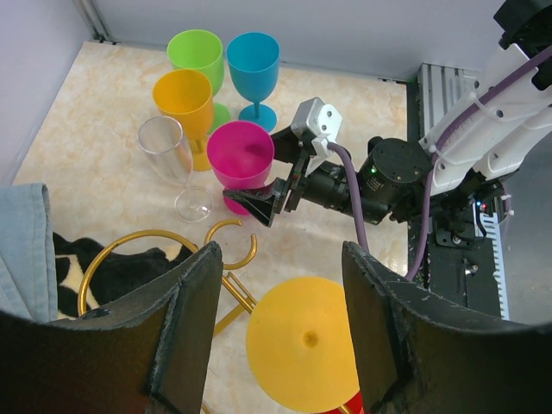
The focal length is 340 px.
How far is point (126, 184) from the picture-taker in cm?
59.8

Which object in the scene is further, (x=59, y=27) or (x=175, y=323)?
(x=59, y=27)

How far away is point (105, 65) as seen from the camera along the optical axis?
702mm

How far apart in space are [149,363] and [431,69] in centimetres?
82.2

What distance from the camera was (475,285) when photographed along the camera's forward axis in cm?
54.6

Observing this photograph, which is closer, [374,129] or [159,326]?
[159,326]

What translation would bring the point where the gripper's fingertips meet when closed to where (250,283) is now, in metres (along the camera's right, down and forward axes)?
(-0.049, 0.102, 0.390)

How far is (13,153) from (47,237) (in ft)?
1.062

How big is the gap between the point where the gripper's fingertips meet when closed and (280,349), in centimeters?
7.6

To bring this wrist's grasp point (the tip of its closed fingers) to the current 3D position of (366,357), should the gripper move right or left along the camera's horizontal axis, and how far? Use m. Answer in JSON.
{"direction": "right", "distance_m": 0.026}

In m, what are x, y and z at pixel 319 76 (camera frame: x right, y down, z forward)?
(0.083, -0.278, 0.712)

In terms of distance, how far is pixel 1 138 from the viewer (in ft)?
1.868

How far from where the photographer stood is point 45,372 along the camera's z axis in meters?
0.045

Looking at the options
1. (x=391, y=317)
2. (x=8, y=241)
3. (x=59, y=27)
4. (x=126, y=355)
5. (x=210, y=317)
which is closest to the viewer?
(x=126, y=355)

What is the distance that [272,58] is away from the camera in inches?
21.21

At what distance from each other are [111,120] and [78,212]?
19.4 cm

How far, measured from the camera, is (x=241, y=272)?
1.791 feet

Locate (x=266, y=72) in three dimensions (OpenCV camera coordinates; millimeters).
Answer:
(-20, -201, 498)

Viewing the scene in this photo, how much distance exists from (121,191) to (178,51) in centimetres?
25.7

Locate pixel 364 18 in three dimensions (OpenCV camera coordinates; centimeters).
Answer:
(16.4, -36.8, 65.1)

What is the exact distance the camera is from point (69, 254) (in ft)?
1.408

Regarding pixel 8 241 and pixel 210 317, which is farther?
pixel 8 241

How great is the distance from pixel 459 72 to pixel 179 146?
0.649 m

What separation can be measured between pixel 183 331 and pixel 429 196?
37.2 centimetres

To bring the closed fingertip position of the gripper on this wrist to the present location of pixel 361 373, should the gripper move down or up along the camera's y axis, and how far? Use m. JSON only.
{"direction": "down", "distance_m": 0.038}

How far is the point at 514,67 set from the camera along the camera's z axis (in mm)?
278

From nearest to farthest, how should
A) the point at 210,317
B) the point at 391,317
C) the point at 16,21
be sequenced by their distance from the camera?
the point at 391,317 < the point at 210,317 < the point at 16,21
